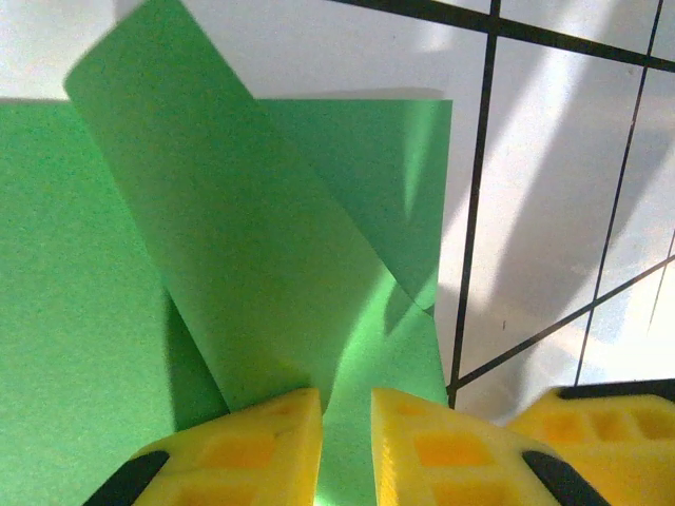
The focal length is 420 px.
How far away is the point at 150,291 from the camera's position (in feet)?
0.21

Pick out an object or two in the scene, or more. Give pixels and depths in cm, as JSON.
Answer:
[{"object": "paper", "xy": [96, 317], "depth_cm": 6.1}]

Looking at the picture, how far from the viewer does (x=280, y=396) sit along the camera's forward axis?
8.4 centimetres

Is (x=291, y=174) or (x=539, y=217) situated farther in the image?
(x=539, y=217)

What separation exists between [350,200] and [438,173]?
0.03 m

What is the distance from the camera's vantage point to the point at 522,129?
11.5 centimetres

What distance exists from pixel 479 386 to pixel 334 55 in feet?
0.38

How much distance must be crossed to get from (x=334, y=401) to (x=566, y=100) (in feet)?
0.37

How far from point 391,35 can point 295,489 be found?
0.08 meters

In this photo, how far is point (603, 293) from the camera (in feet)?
0.63

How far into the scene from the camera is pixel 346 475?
10.1 centimetres

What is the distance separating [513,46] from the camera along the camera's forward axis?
0.340 ft

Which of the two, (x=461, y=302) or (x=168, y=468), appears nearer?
(x=168, y=468)

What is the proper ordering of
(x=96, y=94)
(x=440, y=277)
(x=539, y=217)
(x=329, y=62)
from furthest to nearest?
(x=539, y=217)
(x=440, y=277)
(x=329, y=62)
(x=96, y=94)

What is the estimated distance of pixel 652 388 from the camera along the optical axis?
12.1 centimetres

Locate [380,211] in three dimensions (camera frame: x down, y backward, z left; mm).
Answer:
(-9, -90, -10)

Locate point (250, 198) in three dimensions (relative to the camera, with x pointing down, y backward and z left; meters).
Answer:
(-0.009, -0.068, 0.014)

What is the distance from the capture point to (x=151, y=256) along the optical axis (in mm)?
62
